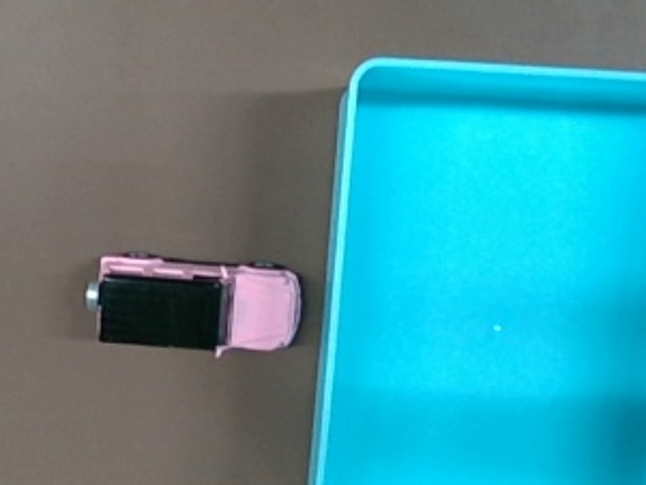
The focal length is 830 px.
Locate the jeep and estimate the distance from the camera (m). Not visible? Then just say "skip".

(x=196, y=310), 0.466 m

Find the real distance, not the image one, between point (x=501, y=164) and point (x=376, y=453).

0.188 m.

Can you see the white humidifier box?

No.

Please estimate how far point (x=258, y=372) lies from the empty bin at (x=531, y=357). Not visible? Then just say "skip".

0.163 m.

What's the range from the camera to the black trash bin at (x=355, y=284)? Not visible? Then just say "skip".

skip

